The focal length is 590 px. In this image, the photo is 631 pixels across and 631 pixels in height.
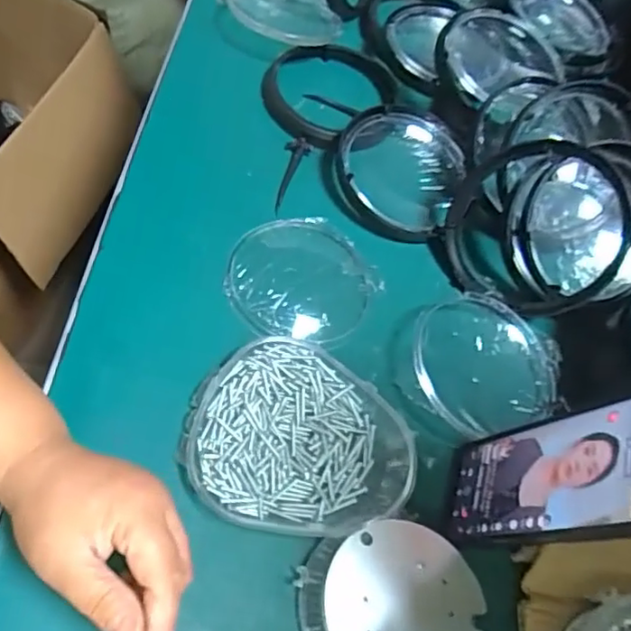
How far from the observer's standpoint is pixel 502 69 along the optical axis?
2.158 feet

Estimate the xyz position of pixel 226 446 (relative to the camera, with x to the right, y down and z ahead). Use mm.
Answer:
(-64, 90, 402)

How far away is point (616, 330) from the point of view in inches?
19.90

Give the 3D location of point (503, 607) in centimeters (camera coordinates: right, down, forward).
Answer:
(11.8, 19.1, 40.6)

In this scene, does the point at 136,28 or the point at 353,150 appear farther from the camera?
the point at 136,28

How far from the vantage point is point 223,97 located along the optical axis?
73.8cm

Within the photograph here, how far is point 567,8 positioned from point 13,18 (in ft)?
2.93

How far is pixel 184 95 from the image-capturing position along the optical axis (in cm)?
77.5

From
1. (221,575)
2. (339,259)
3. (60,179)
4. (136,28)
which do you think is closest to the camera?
(221,575)

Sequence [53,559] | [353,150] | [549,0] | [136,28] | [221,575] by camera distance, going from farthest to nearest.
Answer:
1. [136,28]
2. [549,0]
3. [353,150]
4. [221,575]
5. [53,559]

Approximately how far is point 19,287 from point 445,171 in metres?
0.61

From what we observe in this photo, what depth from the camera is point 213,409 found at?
1.343 feet

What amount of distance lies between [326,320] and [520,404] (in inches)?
6.65

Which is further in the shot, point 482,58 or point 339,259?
point 482,58

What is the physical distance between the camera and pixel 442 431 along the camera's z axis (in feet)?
1.51

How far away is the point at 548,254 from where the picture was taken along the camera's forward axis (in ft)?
1.94

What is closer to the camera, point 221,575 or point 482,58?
point 221,575

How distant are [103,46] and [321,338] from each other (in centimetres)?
84.1

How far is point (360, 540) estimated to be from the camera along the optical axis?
0.38 m

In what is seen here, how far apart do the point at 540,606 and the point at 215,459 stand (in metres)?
0.23

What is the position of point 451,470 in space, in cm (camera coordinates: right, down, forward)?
(9.5, 11.4, 45.2)

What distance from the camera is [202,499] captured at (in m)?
0.38

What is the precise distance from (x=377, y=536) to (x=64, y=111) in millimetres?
1030
